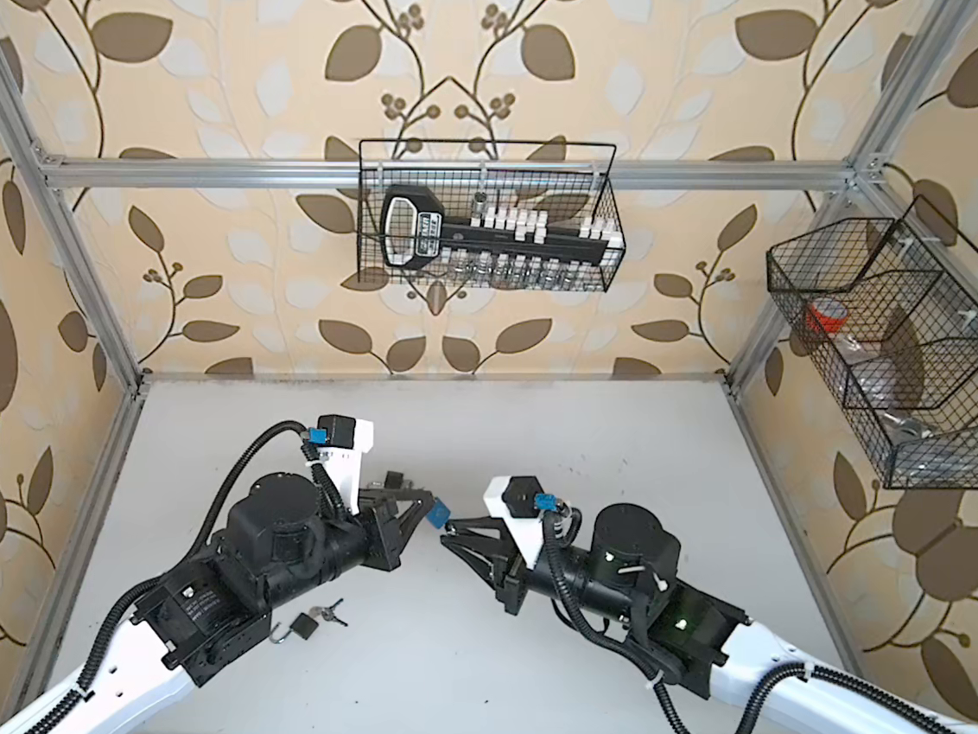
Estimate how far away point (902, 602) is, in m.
0.871
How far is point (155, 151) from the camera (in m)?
0.936
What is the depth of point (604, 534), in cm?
55.1
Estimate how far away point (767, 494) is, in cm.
106.4
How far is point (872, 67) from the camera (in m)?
0.838
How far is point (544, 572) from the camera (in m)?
0.619
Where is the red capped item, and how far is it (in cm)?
(827, 314), 89.5 cm
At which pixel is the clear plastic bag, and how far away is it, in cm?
(922, 454), 64.8 cm
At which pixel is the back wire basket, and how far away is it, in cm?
(433, 215), 84.0 cm
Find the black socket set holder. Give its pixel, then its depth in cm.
(416, 229), 85.8 cm
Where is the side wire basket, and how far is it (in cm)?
(939, 398), 75.9 cm
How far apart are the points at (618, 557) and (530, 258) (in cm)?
49.3
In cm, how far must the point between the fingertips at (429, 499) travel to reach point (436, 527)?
3.2
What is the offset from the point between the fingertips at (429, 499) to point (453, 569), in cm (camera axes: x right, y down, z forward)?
2.6, 7.7, 2.0
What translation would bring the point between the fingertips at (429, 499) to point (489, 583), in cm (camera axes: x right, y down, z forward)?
6.2, 8.7, 0.1
